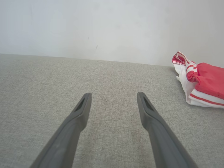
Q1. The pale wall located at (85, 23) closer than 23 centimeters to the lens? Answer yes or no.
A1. No.

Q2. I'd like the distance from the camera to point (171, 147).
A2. 5.9 centimeters.

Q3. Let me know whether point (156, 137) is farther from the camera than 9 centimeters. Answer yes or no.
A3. No.

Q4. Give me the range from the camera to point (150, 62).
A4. 50.6 centimeters.

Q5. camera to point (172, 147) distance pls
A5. 5.8 centimeters.

